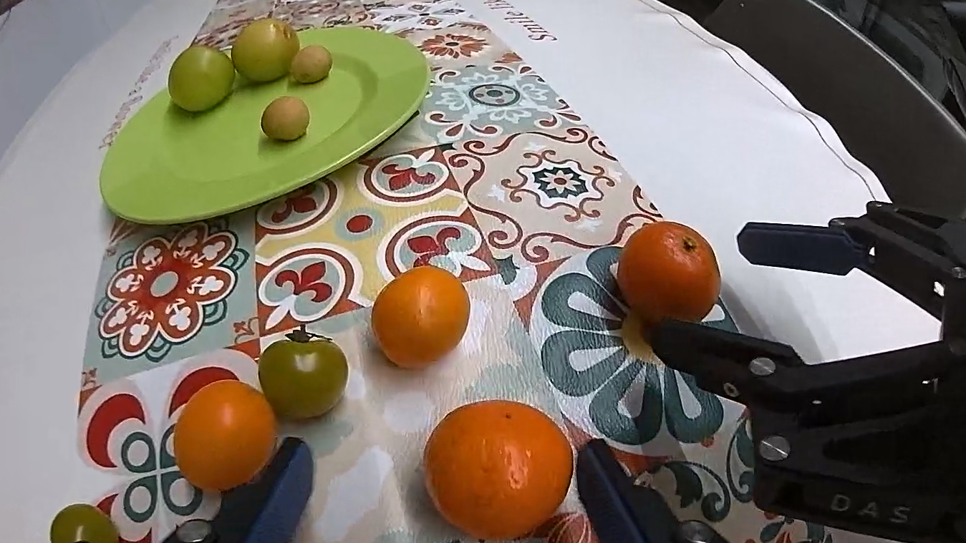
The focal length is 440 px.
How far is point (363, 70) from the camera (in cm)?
24.7
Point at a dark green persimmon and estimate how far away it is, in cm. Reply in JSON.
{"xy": [303, 378], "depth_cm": 12.8}
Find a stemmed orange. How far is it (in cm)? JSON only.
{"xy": [667, 271], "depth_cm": 13.7}
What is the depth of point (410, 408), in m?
0.145
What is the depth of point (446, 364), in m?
0.153
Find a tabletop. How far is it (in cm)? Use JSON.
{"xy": [699, 81], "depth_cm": 27.7}
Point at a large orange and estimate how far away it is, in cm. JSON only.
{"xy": [497, 468], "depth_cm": 10.1}
